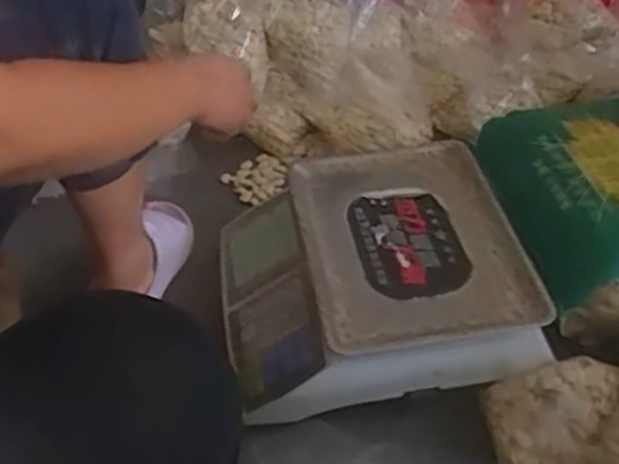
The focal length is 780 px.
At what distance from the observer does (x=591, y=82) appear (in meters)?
1.197

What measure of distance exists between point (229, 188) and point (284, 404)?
0.448 m

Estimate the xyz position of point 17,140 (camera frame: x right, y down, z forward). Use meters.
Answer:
(-0.202, -0.063, 0.547)

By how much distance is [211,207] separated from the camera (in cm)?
118.3

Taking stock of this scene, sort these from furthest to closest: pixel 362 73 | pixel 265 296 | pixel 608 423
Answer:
pixel 362 73
pixel 265 296
pixel 608 423

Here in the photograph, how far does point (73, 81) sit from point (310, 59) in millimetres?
608

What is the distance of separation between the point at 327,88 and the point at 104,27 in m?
0.520

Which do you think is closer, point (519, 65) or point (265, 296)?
point (265, 296)

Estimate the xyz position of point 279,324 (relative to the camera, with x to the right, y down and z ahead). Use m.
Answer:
(-0.034, 0.105, 0.887)

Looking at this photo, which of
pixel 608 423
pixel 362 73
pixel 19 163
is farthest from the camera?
pixel 362 73

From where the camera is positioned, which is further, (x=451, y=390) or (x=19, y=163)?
(x=451, y=390)

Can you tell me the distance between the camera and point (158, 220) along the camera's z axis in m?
1.039

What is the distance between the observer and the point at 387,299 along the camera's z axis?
2.765 feet

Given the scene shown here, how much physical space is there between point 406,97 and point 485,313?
1.619ft

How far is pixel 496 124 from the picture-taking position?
1.116 m

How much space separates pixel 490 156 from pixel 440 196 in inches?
6.77

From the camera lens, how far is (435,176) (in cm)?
102.1

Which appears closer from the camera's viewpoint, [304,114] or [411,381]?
[411,381]

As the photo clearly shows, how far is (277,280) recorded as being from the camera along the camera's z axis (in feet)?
3.026

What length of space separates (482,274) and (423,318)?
98 mm

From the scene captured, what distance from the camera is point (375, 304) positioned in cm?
84.1

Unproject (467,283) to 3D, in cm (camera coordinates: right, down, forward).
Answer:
(17.3, 5.7, 85.1)

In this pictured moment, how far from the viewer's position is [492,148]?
1.099 m
